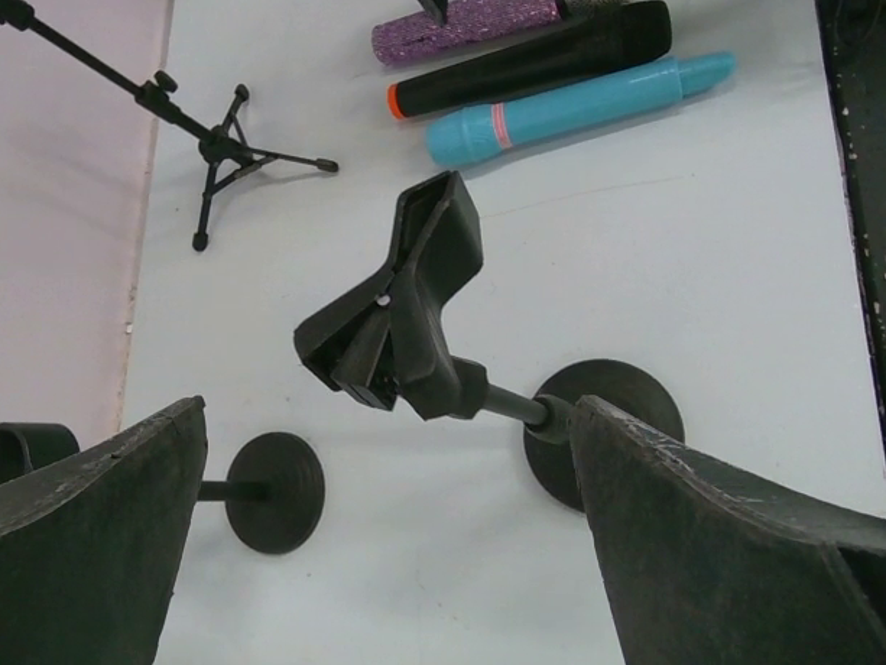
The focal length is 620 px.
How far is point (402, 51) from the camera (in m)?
0.59
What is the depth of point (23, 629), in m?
0.08
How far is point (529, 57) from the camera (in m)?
0.51
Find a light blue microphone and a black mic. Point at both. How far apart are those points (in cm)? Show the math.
Light blue microphone: pixel (489, 129), depth: about 50.6 cm
Black mic: pixel (620, 39), depth: about 46.3 cm
Gap across the image: about 10.7 cm
Depth gap = 50.6 - 46.3 = 4.3 cm
Straight-line distance = sqrt(gap across the image^2 + depth gap^2) = sqrt(10.7^2 + 4.3^2) = 11.5 cm
